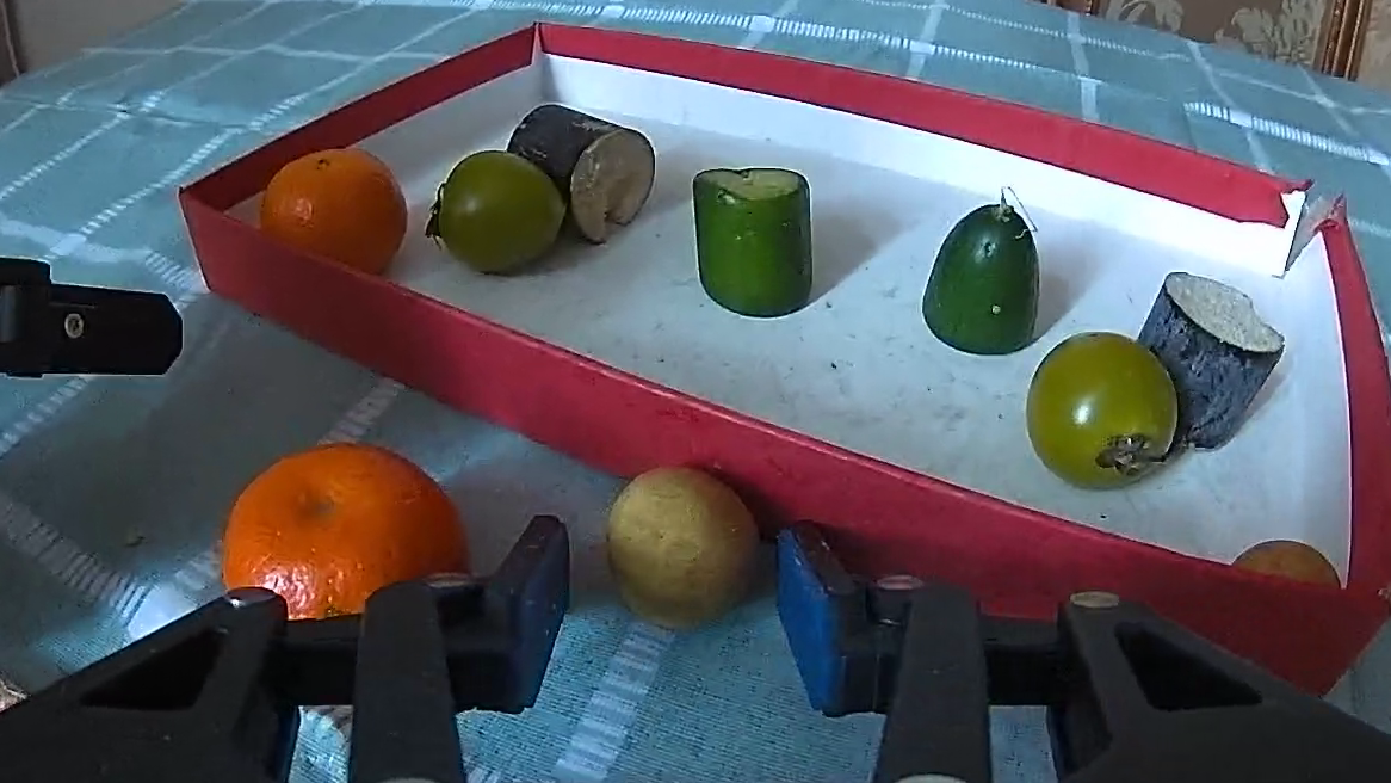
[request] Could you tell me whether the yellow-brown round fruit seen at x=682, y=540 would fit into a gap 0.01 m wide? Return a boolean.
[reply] false
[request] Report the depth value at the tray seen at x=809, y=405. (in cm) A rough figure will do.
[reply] about 21 cm
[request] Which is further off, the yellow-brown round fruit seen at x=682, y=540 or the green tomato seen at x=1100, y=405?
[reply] the green tomato
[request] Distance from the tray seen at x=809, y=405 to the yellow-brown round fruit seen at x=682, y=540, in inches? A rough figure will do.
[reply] about 3 in
